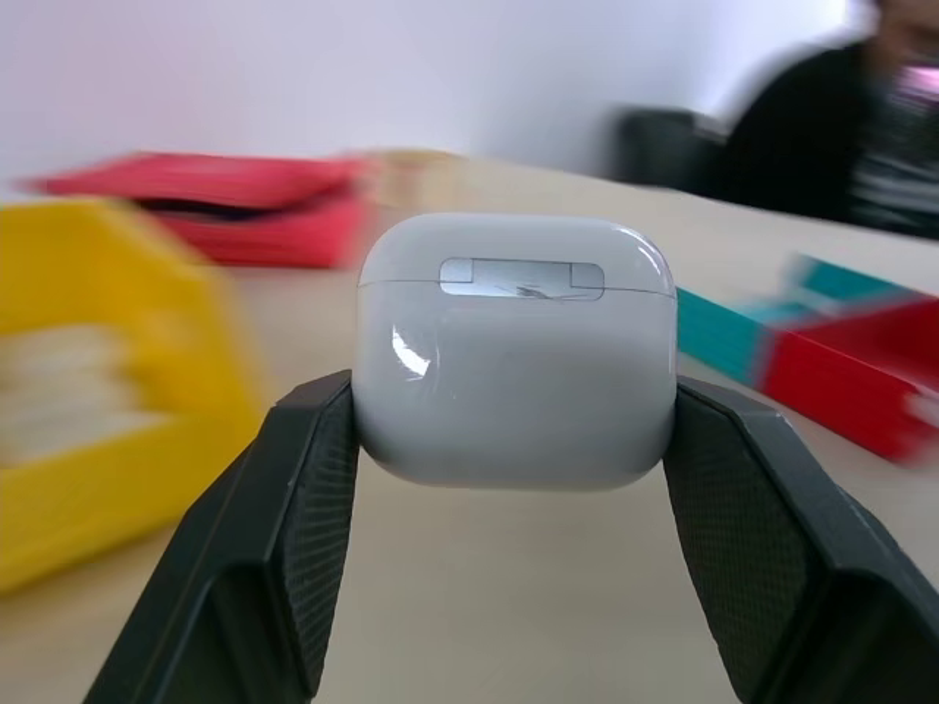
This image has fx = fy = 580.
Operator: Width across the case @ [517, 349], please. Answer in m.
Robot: around 0.051 m
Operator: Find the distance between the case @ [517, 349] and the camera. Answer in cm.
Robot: around 8.6 cm
